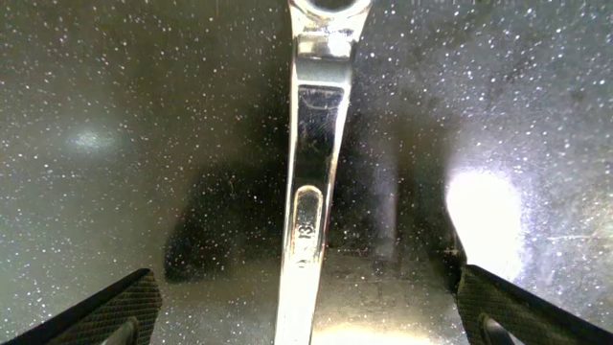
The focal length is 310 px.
claw alignment to the shiny steel wrench at 311,193: 0.3 centimetres to the right, then 2.7 centimetres up
distance camera to the shiny steel wrench at 311,193: 9.5 centimetres
